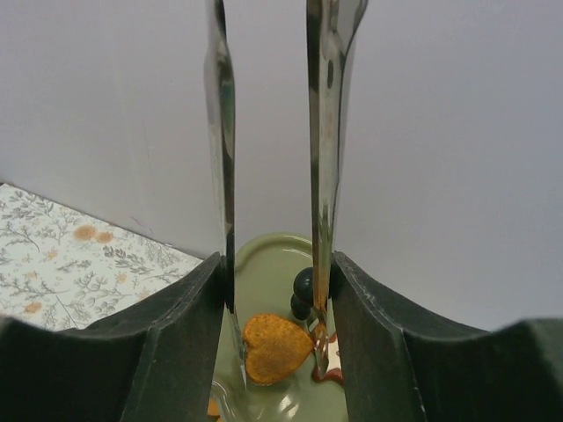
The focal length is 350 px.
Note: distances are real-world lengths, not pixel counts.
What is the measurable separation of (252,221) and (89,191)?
0.33 meters

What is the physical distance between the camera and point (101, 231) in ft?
2.17

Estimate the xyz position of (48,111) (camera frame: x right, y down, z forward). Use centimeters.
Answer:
(-35.7, -15.9, 52.3)

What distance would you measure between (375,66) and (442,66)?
6.0 cm

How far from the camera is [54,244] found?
628 millimetres

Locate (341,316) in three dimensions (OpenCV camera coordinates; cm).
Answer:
(2.1, 3.5, 11.9)

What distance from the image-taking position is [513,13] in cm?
27.2

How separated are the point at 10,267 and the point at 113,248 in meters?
0.16

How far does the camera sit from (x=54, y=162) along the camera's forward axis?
24.04 inches

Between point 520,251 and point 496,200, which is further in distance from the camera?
point 520,251

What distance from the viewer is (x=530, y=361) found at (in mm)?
34

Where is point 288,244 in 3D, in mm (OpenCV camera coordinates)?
(7, 31, 360)

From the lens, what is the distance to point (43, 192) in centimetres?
69.8

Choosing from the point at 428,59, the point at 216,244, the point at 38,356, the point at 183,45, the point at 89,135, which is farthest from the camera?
the point at 216,244

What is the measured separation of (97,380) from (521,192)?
0.43 meters

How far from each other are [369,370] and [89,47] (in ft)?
1.60

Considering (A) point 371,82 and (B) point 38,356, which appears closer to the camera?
(B) point 38,356

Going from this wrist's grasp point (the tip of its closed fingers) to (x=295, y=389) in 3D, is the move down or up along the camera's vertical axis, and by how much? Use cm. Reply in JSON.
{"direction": "down", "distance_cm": 11.5}

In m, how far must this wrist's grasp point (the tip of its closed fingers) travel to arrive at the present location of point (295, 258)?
0.20

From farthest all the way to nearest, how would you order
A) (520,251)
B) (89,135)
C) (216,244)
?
(216,244) > (89,135) > (520,251)

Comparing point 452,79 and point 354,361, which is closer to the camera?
point 354,361

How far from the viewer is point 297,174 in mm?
445

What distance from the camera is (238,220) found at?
1.785ft

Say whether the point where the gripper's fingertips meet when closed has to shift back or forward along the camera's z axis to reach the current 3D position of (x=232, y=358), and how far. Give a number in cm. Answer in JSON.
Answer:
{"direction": "forward", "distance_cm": 12.0}

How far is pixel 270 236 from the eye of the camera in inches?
14.06

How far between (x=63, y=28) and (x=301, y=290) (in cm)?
42.9

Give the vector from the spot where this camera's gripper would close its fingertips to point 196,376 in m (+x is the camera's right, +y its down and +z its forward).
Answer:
(-0.022, 0.025, -0.055)
